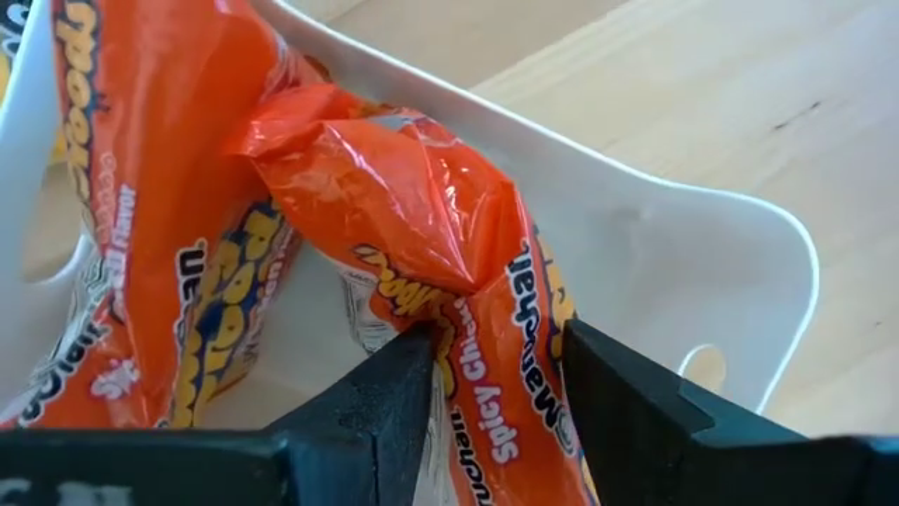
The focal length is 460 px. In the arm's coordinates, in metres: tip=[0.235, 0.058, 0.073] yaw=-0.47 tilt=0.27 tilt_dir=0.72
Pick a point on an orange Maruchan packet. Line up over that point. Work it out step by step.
Orange Maruchan packet: pixel (401, 203)
Spot straight below the gripper: (495, 336)
Gap right in the image ~ -0.023 m
Gap up in the image ~ 0.031 m
Image right, in the arm's axes = (cos(yaw), sin(yaw)) = (cos(-0.47), sin(-0.47)) = (0.892, -0.453)
Image up, in the arm's axes = (-sin(yaw), cos(yaw)) = (0.453, 0.892)
Move = gap right * image right + gap up * image up = -0.023 * (0.892, -0.453) + 0.031 * (0.453, 0.892) = (-0.006, 0.038) m
Target = tip + move = (0.235, 0.058) + (-0.006, 0.038) = (0.229, 0.096) m
Distance to move = sqrt((-0.006)**2 + 0.038**2) = 0.038 m
Lined up already (within 0.02 m)? 0.038 >= 0.02, so no
